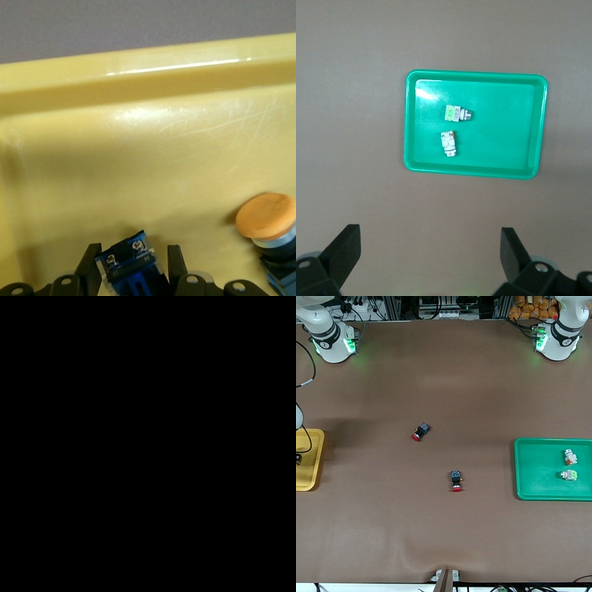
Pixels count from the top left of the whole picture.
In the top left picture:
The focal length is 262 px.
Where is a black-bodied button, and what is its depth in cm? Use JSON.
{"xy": [135, 273], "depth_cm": 13.2}
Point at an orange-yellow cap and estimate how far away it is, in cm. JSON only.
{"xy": [278, 234], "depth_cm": 15.0}
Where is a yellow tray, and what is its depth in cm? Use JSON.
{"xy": [137, 135], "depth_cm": 16.7}
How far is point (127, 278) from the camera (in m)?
0.13
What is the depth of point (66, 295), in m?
0.10
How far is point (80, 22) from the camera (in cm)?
15.4
